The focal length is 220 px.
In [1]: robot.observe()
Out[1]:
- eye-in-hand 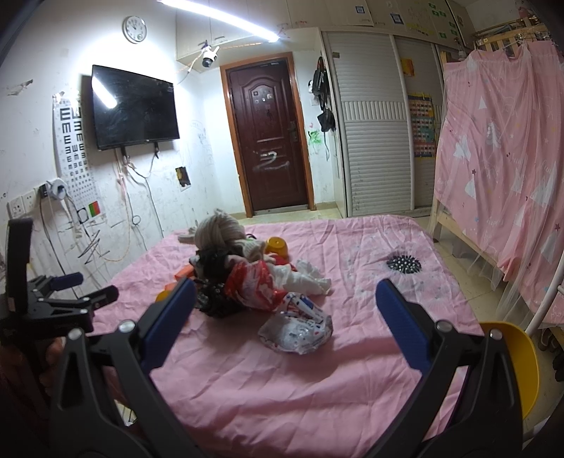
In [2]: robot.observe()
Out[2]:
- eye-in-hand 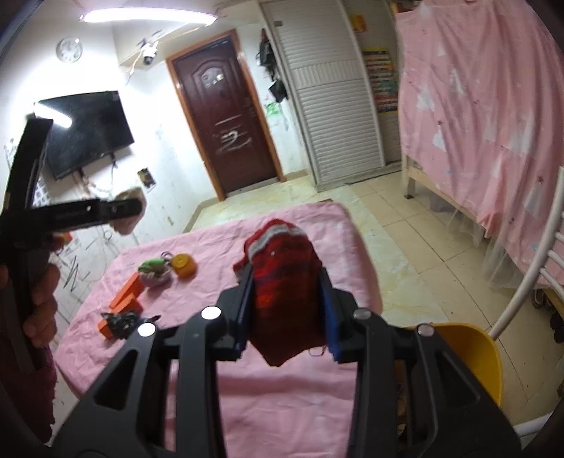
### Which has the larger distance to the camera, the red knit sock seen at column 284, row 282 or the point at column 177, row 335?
the red knit sock seen at column 284, row 282

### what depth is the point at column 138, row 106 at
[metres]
1.645 m

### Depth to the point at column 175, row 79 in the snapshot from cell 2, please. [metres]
1.938 m

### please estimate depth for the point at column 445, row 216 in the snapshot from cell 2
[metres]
1.244 m

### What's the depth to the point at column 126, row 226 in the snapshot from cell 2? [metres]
0.179 m

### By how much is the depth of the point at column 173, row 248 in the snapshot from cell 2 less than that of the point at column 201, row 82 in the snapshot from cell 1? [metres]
1.807 m

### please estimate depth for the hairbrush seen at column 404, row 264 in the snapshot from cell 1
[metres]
0.267 m

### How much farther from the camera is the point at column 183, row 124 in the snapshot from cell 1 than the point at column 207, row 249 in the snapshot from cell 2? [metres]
1.504 m

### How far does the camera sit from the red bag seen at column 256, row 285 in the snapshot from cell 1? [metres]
0.194 m

